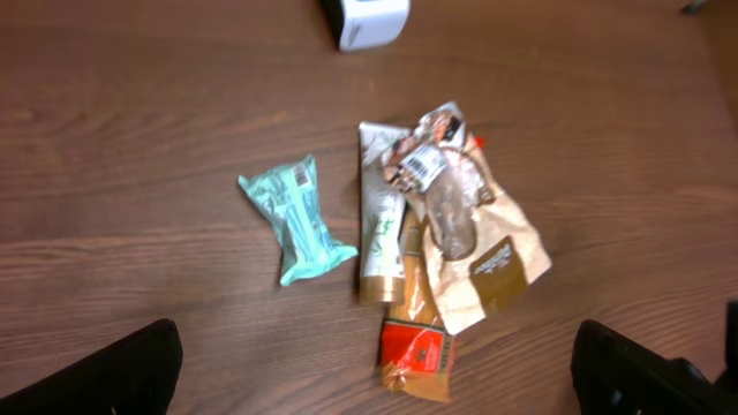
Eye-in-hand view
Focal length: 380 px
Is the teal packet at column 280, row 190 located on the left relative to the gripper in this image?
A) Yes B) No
A) Yes
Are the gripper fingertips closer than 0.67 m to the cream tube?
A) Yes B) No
A) Yes
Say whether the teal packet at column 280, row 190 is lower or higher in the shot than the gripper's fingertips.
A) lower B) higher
B) higher
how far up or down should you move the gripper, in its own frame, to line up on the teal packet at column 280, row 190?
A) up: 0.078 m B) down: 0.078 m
B) down: 0.078 m
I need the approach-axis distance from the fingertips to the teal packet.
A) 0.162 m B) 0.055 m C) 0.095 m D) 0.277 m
D) 0.277 m
